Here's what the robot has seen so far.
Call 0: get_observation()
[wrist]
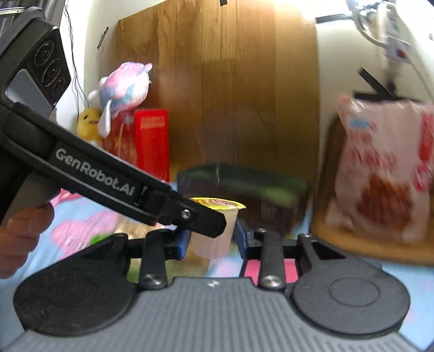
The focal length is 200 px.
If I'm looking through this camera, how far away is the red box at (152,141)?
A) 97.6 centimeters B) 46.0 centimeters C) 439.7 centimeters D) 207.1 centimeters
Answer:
B
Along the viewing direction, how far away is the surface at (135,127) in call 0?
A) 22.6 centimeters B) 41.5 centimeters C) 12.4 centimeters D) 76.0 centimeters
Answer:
B
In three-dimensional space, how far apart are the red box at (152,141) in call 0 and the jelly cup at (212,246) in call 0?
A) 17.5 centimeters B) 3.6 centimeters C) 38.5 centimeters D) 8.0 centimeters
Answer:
C
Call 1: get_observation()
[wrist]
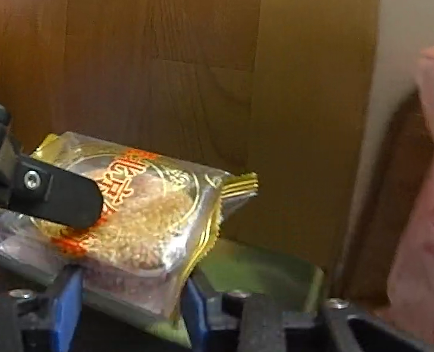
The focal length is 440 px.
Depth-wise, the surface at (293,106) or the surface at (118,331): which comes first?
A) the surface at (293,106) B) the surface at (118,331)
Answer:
B
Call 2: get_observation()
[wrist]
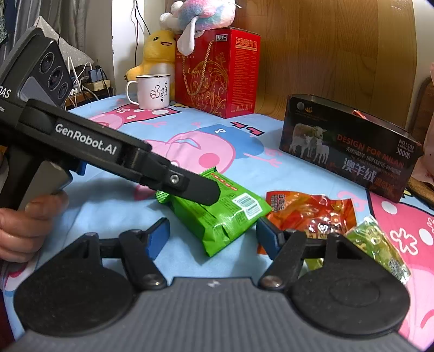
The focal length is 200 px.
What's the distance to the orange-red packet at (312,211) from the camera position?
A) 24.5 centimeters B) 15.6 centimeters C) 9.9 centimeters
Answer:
B
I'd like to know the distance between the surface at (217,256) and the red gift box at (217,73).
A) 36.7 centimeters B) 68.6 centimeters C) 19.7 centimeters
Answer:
A
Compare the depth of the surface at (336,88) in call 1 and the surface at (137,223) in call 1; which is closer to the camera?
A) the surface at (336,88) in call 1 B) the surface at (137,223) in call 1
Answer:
B
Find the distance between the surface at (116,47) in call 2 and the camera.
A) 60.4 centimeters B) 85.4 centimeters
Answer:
A
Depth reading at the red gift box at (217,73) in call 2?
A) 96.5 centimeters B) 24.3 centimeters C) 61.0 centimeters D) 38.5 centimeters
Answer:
D
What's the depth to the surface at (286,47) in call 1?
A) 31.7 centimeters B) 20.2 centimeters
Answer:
A
